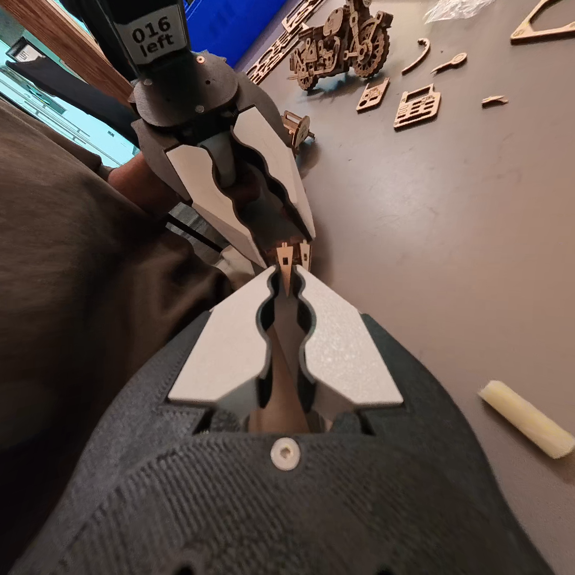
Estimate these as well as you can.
State how much farther from the camera the wooden motorcycle model located at (339, 40) is than the disc assembly located at (303, 253). 6.5 centimetres
Could you estimate how far the grey table located at (435, 249) is from the camera? 13.4 centimetres
What's the camera's distance to the cream foam stick located at (526, 418)? 8.5 centimetres
How far does the camera sit from point (195, 75)? 16.8 centimetres
Tell me the distance from the camera to point (220, 237). 171.3 centimetres
Tell me how far into the scene point (180, 9) sits, measured from the camera. 14.3 centimetres
How far does the disc assembly located at (303, 253) sit from the grey table located at (435, 249)? 7.6 centimetres
Work out how far point (70, 127) is from the camera's viewpoint. 363.1 centimetres
